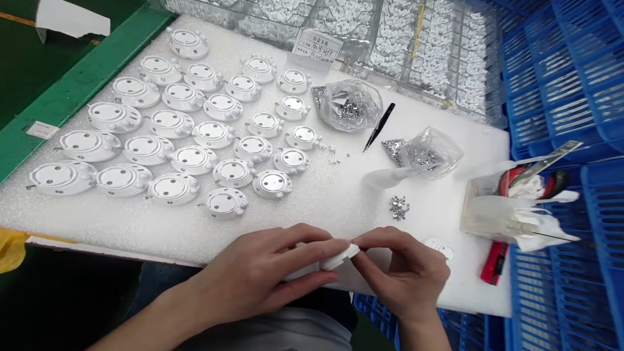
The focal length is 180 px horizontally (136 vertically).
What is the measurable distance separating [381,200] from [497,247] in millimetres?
187

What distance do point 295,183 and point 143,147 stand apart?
0.524 ft

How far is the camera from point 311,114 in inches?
10.21

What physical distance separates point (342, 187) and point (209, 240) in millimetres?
167

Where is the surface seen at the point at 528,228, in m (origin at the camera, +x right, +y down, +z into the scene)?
(0.236, 0.077, 0.202)

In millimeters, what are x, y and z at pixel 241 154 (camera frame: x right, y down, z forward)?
(-79, -31, 204)

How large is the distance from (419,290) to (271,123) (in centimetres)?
25.8

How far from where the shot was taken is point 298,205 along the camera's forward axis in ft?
0.699

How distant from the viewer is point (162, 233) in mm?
169

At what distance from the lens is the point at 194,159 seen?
18.5 cm

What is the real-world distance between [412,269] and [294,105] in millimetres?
260

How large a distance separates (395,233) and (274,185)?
0.129 meters

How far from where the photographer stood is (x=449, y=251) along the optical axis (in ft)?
0.728

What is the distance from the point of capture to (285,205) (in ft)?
0.686

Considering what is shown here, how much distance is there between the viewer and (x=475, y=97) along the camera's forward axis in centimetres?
40.1

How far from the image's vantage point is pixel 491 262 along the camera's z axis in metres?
0.244

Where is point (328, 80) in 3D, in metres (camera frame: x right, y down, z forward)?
(0.026, -0.196, 0.297)

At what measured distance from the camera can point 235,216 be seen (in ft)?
0.621
